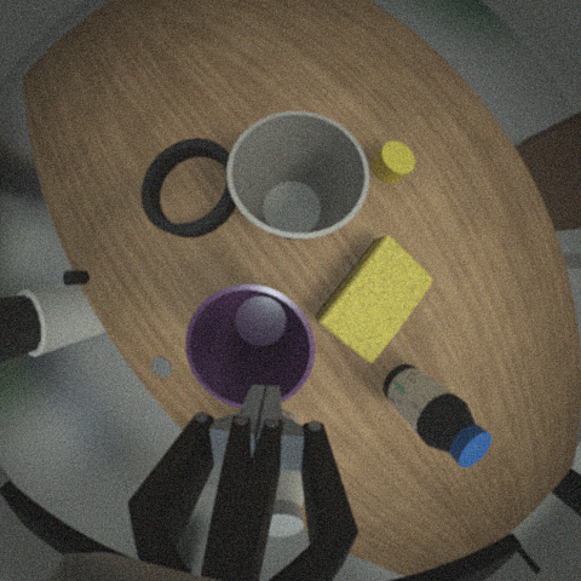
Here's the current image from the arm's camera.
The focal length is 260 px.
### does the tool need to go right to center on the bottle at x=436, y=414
yes

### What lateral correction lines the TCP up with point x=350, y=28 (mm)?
right: 97 millimetres

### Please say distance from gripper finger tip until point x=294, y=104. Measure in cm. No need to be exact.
about 28 centimetres

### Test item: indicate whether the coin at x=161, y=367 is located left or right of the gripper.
left

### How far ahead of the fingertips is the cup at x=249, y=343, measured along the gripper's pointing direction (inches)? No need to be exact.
about 5 inches

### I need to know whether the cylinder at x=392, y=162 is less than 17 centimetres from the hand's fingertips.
no

